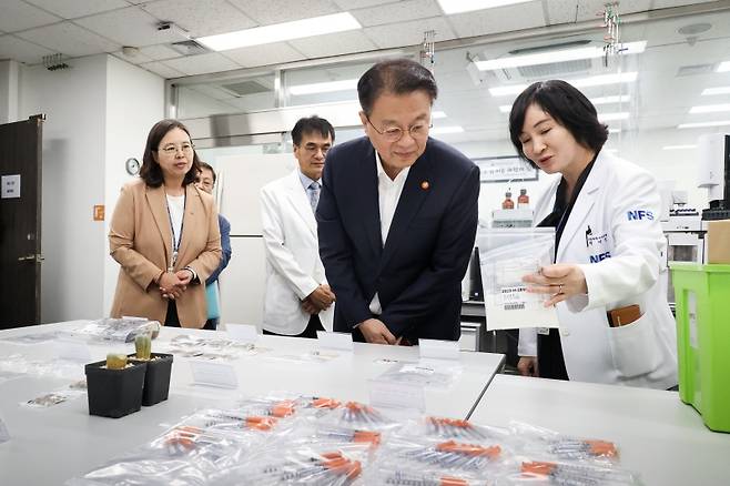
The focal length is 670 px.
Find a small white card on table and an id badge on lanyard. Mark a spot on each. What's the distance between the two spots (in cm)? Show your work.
Small white card on table: pixel (397, 395), depth ≈ 120.6 cm
Id badge on lanyard: pixel (173, 239), depth ≈ 221.9 cm
Difference across the image ≈ 74.7 cm
Depth difference = 221.9 - 120.6 = 101.3 cm
Straight-line distance = √(difference across the image² + depth difference²) = √(74.7² + 101.3²) = 125.9 cm
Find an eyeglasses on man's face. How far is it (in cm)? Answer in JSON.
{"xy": [399, 132], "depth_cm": 160.8}
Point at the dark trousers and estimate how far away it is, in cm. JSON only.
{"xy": [307, 331], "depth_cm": 251.0}
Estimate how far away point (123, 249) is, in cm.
213.2
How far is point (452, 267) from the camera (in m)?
1.756
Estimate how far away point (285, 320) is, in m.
2.475
